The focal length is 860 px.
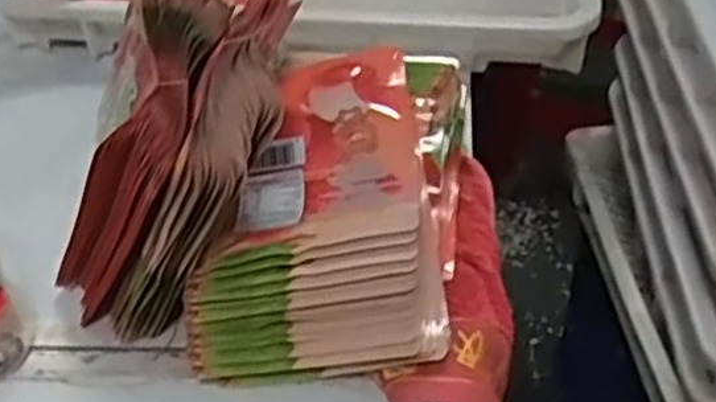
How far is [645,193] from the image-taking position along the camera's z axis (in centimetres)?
85.1

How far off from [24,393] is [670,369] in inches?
21.63

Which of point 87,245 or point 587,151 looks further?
point 587,151

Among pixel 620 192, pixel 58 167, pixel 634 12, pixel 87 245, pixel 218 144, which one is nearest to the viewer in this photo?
pixel 218 144

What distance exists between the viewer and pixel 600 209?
38.23 inches

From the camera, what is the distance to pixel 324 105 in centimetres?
66.9

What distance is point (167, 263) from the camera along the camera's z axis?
0.551 metres

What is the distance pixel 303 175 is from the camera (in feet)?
2.107

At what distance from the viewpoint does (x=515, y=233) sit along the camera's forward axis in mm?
1584

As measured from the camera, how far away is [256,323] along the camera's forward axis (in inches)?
22.12

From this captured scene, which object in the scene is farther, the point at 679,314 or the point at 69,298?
the point at 679,314

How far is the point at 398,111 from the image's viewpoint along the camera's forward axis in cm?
65.5

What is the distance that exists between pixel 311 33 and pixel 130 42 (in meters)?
0.217

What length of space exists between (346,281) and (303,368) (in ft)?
0.217

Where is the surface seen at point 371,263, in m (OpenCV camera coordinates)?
(0.009, 0.040, 0.544)

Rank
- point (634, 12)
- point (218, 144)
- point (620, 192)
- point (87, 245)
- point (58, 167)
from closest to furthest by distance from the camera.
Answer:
point (218, 144), point (87, 245), point (58, 167), point (634, 12), point (620, 192)

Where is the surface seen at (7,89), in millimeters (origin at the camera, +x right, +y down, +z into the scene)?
(-370, -118, 901)

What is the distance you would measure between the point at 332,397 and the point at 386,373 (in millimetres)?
38

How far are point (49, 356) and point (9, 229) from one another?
0.157 m

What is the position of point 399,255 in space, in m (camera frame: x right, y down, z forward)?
(0.026, 0.035, 0.542)

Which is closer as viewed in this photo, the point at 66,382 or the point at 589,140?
the point at 66,382

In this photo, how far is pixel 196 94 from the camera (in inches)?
22.94

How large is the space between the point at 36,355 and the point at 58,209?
145 millimetres
